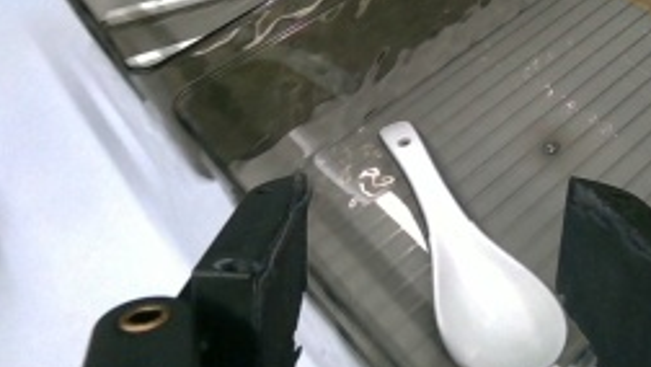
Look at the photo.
### How far is the white ceramic spoon at x=486, y=298 from me, looking through this camera? Answer in a sentence.
In camera coordinates, the white ceramic spoon at x=486, y=298 has a depth of 20.1 centimetres.

### Report the depth value at the spot at pixel x=623, y=205. Answer in a sentence.
The spot at pixel x=623, y=205 sits 8.4 centimetres from the camera.

### depth from camera for the spot at pixel x=404, y=50
Answer in a sentence.
The camera is separated from the spot at pixel x=404, y=50 by 28.7 centimetres.

### If you measured straight from the white ceramic spoon at x=486, y=298 to the spot at pixel x=484, y=262 with a ruler, what would you get? Answer in a sentence.
The straight-line distance between the white ceramic spoon at x=486, y=298 and the spot at pixel x=484, y=262 is 1.6 centimetres.

### I need to know: is the spot at pixel x=484, y=262 over 10 centimetres from the camera? Answer yes or no.
yes

### What is the depth value of the spot at pixel x=96, y=288? Answer in a sentence.
Relative to the camera, the spot at pixel x=96, y=288 sits at a depth of 25.6 centimetres.

### What is the depth value of the spot at pixel x=91, y=228? Answer in a sentence.
The camera is separated from the spot at pixel x=91, y=228 by 27.5 centimetres.

